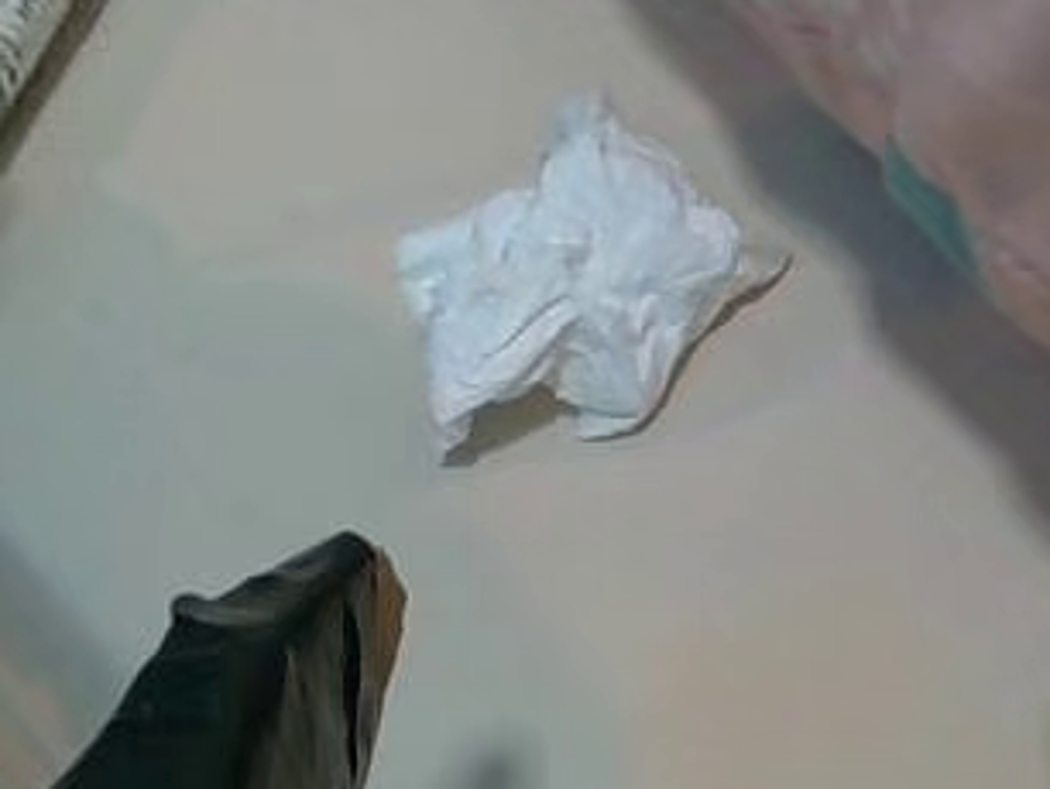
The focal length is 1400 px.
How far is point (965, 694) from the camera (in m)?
0.16
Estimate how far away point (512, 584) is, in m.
0.19
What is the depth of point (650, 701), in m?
0.17
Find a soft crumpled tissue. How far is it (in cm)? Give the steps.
Location: (574, 276)
Opposite edges: (434, 424), (680, 170)
Span in the image = √((680 - 434)² + (424 - 170)²) = 354 px
Actual span ≈ 5.6 cm
Depth = focal length · actual span / span in the image = 1400 · 5.6 / 354 = 22.1 cm
